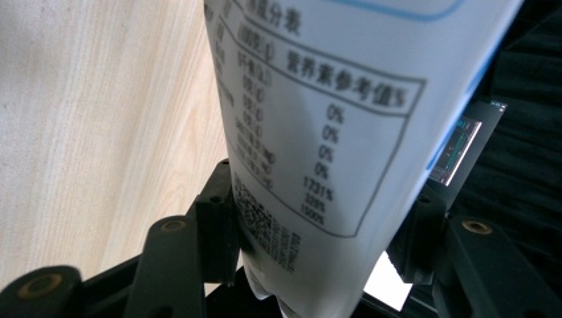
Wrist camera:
Q: Guess how far the white-and-blue pouch at <318, 133> is from the lens. (in mm) Leave out the unit.
A: 50
Q: Depth of point <175, 43> from the viewer? (in mm) Leave out the unit.
A: 196
Q: I need to know if point <339, 65> is closer than 80 mm to the camera.
A: Yes
Q: Depth estimate for point <316, 248>, please. (in mm) Leave out the unit.
A: 65
Q: Identify the one closer to the camera: point <387, 129> or point <55, 125>.
A: point <387, 129>
